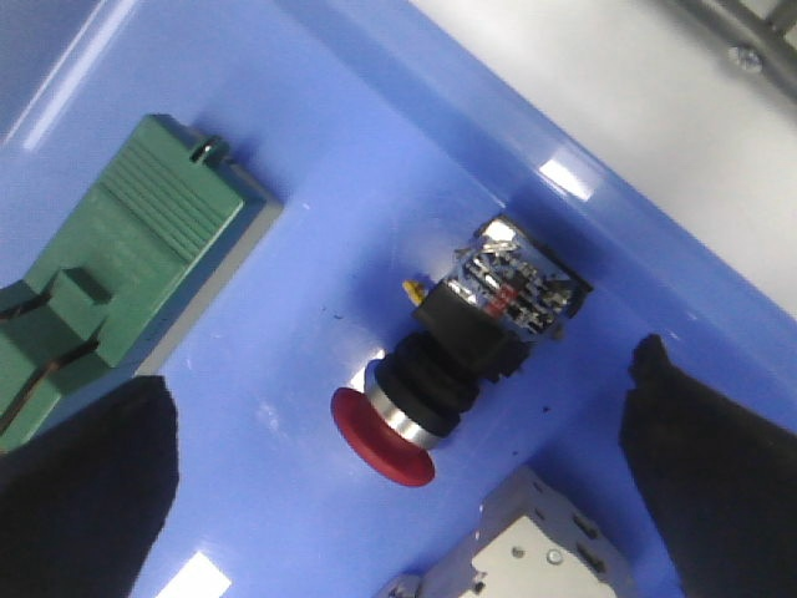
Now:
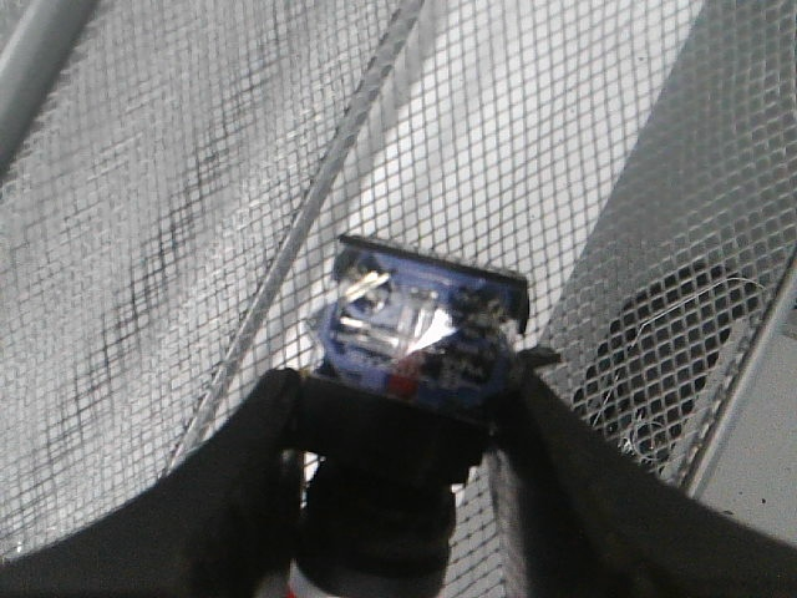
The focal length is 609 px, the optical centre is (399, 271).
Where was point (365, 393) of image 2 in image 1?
moved
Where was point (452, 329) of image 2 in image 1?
moved
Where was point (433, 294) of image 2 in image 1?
moved
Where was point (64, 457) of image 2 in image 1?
out of view
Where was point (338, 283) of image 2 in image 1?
moved
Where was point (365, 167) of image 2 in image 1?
out of view
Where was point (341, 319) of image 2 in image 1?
moved
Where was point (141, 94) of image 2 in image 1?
out of view
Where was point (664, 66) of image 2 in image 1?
out of view
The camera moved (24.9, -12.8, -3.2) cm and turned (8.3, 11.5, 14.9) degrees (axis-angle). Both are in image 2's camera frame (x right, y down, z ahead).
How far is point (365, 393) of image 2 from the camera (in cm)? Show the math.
In image 1: it moved, so can't triangulate
Depth by eye ≈ 10.2 cm
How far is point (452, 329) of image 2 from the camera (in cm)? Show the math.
In image 1: it moved, so can't triangulate
Depth by eye ≈ 10.1 cm
